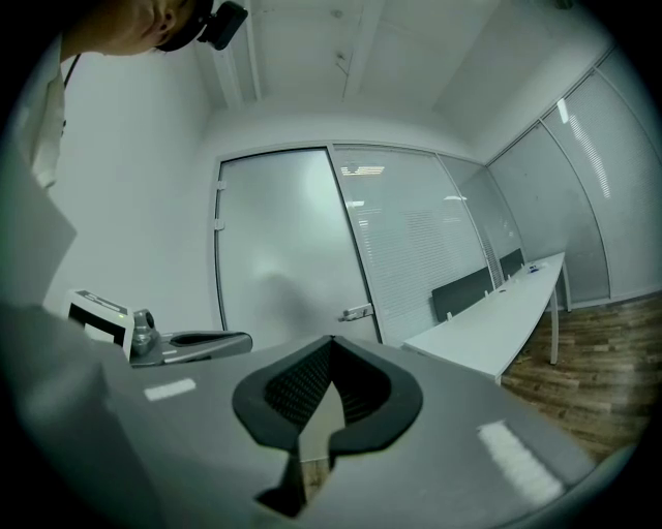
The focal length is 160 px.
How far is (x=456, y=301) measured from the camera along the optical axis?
35.86 inches

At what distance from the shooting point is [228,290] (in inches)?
31.15

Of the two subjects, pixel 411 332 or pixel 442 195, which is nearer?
pixel 411 332

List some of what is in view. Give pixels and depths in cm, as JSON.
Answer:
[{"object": "lever handle", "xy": [357, 311], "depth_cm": 86.2}]

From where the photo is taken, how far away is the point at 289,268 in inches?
34.39

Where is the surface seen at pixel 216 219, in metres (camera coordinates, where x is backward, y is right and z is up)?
(-0.862, -0.756, 0.274)

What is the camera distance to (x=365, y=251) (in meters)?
0.945

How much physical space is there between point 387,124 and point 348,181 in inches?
43.03

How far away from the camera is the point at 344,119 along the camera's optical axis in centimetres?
126.6

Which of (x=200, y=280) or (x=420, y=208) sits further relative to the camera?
(x=420, y=208)

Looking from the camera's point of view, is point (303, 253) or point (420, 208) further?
point (420, 208)

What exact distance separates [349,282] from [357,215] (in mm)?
448

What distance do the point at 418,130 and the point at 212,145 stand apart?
2.221 m

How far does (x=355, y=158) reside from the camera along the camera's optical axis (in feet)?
3.739

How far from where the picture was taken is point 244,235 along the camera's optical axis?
87.8cm

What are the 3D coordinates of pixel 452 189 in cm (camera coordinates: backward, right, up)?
(-123.0, 117.2, 70.8)

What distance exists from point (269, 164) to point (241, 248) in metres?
0.677

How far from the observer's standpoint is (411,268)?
3.222ft
